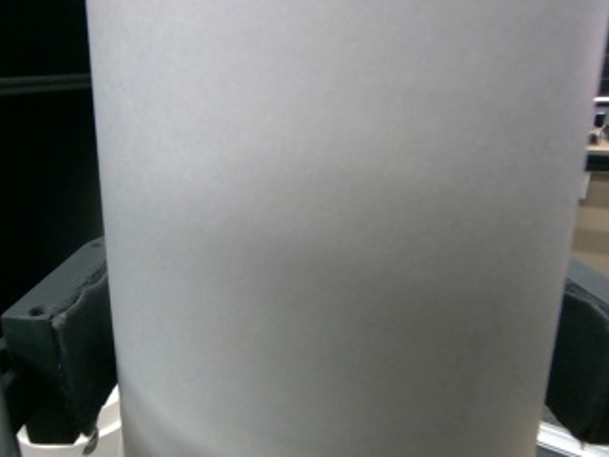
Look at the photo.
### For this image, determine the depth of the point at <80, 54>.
106.3 cm.

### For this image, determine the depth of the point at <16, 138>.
95.3 cm.

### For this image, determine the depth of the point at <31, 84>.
95.2 cm.

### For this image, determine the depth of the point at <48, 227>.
106.4 cm.

